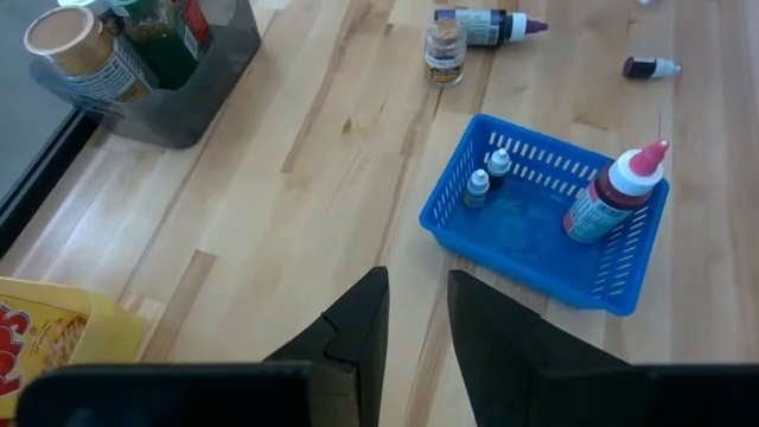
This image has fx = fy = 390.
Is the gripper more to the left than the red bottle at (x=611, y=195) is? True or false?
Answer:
true
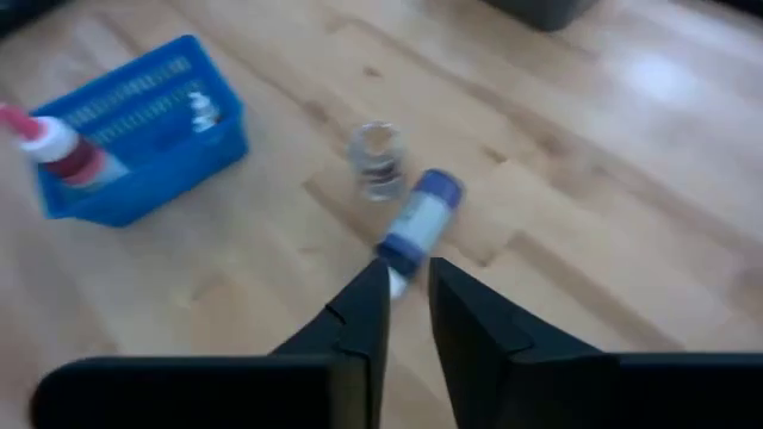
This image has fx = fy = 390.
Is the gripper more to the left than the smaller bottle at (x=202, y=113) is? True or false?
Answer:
false
